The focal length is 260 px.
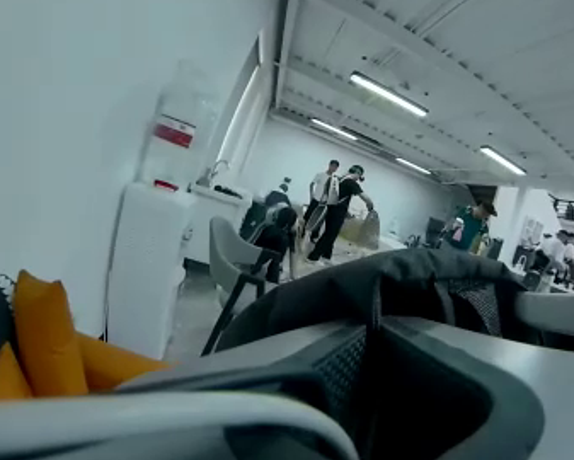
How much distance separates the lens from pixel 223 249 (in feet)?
4.743

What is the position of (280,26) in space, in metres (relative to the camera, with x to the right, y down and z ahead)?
(-0.237, -2.485, 2.685)

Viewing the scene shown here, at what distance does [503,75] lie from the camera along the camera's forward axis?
5.636 ft

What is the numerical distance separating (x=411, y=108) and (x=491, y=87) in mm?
1059

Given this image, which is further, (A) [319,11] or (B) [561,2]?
(A) [319,11]

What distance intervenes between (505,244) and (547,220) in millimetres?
1043

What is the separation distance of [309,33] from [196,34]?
2.309 metres

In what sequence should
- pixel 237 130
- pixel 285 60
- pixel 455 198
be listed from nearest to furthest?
pixel 285 60, pixel 237 130, pixel 455 198

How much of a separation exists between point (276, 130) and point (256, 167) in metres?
0.770

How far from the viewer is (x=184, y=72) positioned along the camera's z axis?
1.049 m

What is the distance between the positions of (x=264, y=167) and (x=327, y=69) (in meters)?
2.043

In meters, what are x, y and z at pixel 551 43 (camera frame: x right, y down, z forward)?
(2.005, -1.490, 0.995)

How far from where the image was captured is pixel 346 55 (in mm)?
2857

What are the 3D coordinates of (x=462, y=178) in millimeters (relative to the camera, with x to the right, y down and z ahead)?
(3124, -899, 3838)

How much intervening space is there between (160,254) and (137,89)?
671mm

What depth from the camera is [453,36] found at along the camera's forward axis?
5.280 feet

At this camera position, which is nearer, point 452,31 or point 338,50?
point 452,31

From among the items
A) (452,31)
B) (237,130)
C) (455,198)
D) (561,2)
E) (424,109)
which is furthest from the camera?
(455,198)

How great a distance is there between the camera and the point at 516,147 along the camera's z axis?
2919 mm

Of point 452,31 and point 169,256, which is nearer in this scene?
point 169,256

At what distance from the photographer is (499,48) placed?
1.415 meters

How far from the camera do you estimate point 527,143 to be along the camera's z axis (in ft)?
8.643

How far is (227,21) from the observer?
51.20 inches
